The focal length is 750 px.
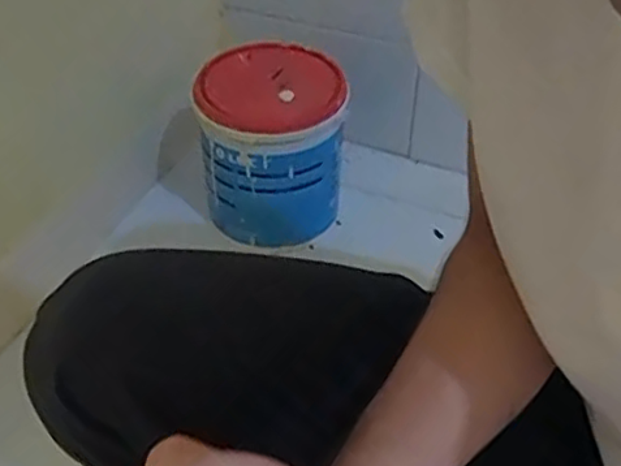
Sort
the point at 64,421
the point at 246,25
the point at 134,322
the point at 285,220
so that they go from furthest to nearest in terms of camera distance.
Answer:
the point at 246,25
the point at 285,220
the point at 134,322
the point at 64,421

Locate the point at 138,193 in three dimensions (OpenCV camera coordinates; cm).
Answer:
(-22.1, -5.1, 96.3)

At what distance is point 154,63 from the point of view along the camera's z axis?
922 mm

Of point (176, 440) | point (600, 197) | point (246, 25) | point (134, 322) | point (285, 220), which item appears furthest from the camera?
point (246, 25)

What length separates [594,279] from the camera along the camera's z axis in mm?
310

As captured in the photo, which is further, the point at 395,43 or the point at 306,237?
the point at 395,43

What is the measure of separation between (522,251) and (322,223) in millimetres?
600

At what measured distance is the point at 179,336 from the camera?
42.4 cm

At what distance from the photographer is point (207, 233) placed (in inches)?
41.56

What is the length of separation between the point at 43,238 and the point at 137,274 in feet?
1.430

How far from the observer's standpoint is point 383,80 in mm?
1061

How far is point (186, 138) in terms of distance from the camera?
104.5 cm

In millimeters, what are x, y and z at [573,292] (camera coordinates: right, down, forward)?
(111, 25, 323)

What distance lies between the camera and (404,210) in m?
0.980

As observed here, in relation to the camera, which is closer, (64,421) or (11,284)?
(64,421)

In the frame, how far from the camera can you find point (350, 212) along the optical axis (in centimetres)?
97.0

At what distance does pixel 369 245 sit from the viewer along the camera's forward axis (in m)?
0.956

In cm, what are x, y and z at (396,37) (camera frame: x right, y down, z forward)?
(12.1, -27.6, 106.8)

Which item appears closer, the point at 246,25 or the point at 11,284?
the point at 11,284

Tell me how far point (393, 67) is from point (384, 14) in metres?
0.084

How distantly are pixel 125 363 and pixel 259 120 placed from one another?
0.471 m

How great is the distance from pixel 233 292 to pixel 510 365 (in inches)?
6.43

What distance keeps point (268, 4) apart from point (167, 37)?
164 mm
